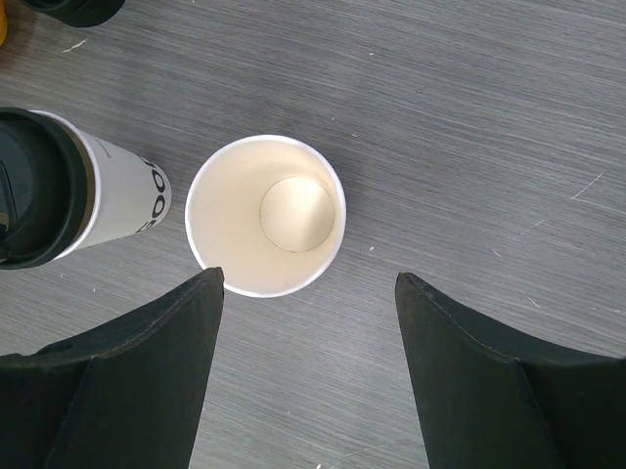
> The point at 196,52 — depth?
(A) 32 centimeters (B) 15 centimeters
A
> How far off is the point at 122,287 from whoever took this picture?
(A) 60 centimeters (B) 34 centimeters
B
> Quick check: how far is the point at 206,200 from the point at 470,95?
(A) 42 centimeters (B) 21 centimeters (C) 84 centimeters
B
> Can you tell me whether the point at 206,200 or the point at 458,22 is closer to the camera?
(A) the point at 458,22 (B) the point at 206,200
B
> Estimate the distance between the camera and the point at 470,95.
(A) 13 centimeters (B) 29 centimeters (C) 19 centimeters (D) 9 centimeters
B
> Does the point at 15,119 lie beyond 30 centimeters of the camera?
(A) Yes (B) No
B
